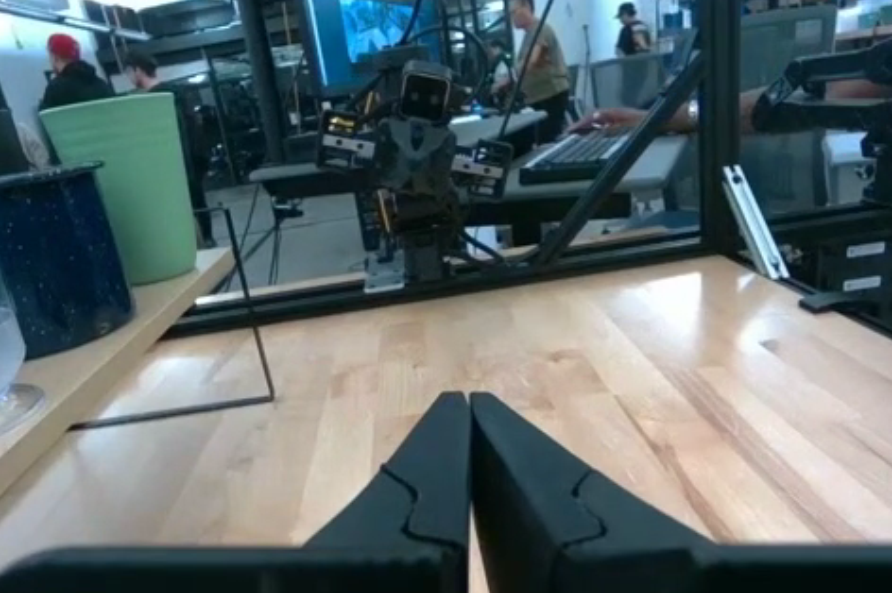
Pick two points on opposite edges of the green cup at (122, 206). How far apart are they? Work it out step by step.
True size ~ 12.1 cm
Opposite edges: (105, 101), (136, 283)
Size in pixels = sqrt((136 - 105)**2 + (283 - 101)**2) = 185 px
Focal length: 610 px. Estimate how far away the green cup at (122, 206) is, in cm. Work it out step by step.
Depth = focal length * true size / size in pixels = 610 * 12.1 / 185 = 39.9 cm
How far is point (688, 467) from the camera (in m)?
0.378
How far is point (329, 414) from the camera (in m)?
0.519
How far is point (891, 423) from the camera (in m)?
0.384
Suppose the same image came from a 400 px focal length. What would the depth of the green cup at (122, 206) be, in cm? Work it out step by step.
Depth = focal length * true size / size in pixels = 400 * 12.1 / 185 = 26.2 cm
